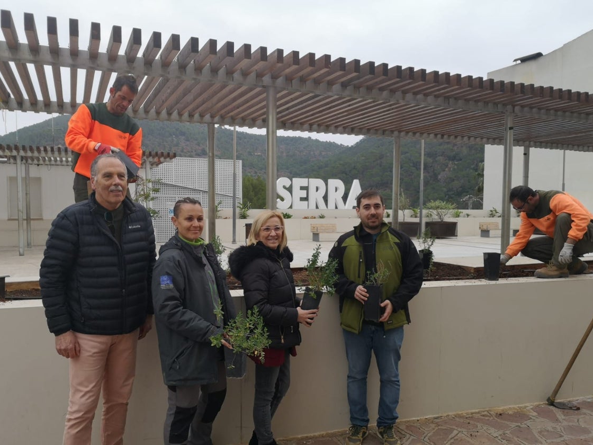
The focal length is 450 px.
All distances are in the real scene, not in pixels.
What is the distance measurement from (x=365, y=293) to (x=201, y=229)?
1.17 m

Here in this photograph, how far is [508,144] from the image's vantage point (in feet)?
19.6

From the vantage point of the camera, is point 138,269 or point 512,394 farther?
point 512,394

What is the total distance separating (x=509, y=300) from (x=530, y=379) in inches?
30.8

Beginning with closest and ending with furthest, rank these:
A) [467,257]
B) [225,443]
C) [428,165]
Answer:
[225,443] < [467,257] < [428,165]

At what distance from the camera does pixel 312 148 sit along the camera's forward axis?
60971mm

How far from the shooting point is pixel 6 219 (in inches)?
468

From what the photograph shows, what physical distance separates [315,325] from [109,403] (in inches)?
58.1

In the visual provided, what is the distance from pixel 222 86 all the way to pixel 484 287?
3.13m

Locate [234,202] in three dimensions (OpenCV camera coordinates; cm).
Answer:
(-163, -52, 1192)

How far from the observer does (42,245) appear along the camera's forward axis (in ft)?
39.7

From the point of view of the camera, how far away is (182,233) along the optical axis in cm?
250

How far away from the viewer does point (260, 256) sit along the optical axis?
2.77 meters

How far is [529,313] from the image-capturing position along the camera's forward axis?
4108 millimetres

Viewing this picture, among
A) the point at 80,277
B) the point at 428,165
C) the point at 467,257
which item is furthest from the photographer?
the point at 428,165

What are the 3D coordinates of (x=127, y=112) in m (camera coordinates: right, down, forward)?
(-1.95, -1.27, 5.26)

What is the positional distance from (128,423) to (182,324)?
1.16m

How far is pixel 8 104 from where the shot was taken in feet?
15.9

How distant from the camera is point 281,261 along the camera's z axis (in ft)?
9.30

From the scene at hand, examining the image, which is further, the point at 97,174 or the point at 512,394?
the point at 512,394

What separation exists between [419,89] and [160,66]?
2.68 meters

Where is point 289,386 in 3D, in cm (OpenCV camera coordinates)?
(-5, 114, 316)

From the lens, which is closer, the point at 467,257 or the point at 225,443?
the point at 225,443
